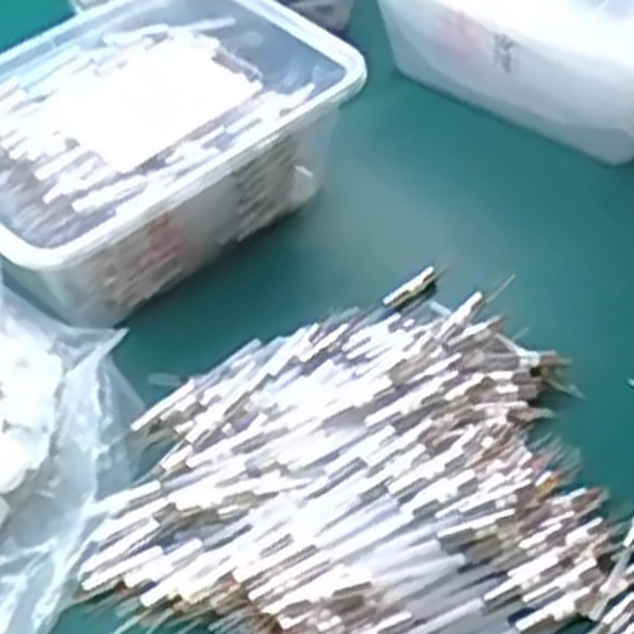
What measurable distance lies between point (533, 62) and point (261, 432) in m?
0.223

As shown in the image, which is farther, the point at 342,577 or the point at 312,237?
the point at 312,237

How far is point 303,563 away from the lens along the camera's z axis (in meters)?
0.370

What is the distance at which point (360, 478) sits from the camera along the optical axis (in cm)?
39.1

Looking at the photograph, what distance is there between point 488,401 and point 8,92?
24.2 centimetres

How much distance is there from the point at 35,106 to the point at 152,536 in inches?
7.76

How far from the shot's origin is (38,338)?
0.467 meters

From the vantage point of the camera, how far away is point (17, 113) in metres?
0.490

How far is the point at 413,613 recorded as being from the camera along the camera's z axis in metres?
0.367

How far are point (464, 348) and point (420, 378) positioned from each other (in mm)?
28

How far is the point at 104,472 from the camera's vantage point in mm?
411

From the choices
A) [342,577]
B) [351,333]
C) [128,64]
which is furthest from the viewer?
[128,64]

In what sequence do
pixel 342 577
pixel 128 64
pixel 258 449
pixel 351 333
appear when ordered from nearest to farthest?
1. pixel 342 577
2. pixel 258 449
3. pixel 351 333
4. pixel 128 64

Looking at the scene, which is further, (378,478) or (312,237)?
(312,237)

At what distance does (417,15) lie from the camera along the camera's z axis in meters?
0.548

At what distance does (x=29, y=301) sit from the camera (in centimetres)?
47.2

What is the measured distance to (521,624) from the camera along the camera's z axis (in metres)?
0.362

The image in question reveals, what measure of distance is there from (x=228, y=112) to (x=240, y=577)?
202 mm

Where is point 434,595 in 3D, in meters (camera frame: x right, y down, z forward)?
(0.039, 0.092, 0.369)

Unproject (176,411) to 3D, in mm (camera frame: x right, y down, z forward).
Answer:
(-52, 36, 430)

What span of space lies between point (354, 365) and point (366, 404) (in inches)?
0.94

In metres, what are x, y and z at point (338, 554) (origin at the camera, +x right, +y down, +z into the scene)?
(0.007, 0.079, 0.372)

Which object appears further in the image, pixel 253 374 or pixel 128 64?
pixel 128 64
